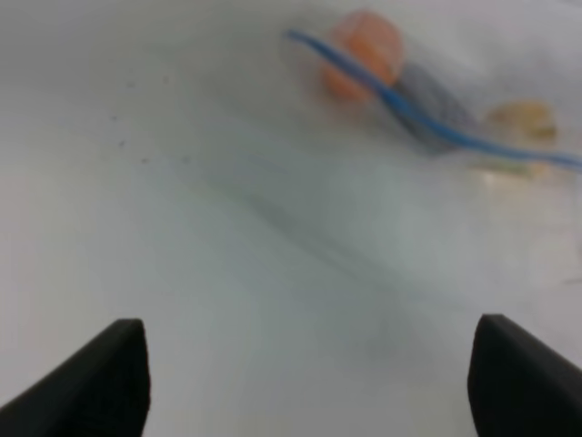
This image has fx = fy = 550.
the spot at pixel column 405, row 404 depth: 0.428 metres
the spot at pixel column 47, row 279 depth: 0.405 metres
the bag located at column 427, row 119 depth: 0.586 metres
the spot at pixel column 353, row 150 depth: 0.536 metres
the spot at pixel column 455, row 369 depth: 0.455 metres
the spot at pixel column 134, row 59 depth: 0.509 metres
